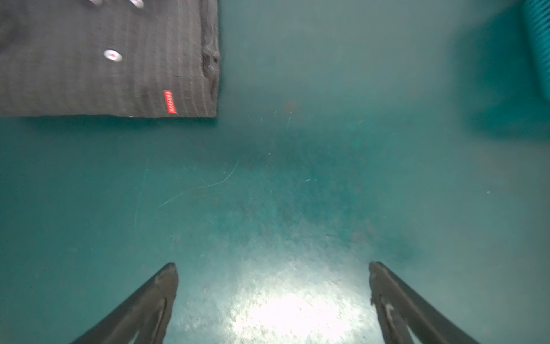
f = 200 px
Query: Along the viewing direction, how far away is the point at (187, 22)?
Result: Close to 226mm.
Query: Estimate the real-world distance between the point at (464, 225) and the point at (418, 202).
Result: They're about 77mm apart.
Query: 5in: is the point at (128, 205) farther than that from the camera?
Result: yes
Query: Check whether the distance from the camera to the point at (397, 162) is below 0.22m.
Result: no
